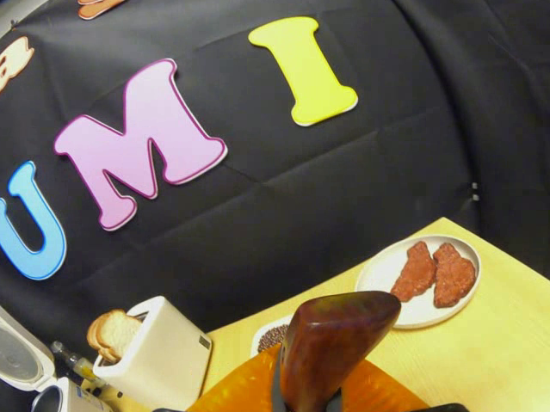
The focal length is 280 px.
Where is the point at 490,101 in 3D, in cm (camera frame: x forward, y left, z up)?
(47.2, -50.9, 30.5)

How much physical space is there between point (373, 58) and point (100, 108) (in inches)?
25.52

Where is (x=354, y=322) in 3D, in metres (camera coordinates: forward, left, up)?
(0.065, -0.020, -0.035)

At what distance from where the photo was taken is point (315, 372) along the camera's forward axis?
0.068 m

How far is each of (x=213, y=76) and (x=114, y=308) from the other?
681mm

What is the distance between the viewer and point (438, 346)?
25.2cm

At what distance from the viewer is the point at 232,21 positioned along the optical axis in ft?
1.634

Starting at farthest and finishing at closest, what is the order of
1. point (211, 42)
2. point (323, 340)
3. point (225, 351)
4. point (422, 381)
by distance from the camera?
1. point (211, 42)
2. point (225, 351)
3. point (422, 381)
4. point (323, 340)

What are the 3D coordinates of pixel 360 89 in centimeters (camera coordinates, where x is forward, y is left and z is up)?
(56.1, -18.7, 30.6)

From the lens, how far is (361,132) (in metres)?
0.582

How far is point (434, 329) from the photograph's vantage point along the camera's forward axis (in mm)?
279

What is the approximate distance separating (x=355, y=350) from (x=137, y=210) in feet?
1.954

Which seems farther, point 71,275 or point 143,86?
point 71,275

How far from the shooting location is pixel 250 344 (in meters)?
0.442

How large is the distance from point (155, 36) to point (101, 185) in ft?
1.349

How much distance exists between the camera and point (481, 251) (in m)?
0.343

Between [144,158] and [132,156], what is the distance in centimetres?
3.0

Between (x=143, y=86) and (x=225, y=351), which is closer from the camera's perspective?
(x=225, y=351)

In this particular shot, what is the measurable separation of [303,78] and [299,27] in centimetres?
16.3

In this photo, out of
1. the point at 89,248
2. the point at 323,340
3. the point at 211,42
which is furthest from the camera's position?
the point at 89,248

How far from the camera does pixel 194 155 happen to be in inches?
21.75

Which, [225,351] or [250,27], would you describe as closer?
[225,351]

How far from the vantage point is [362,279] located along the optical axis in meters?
0.429
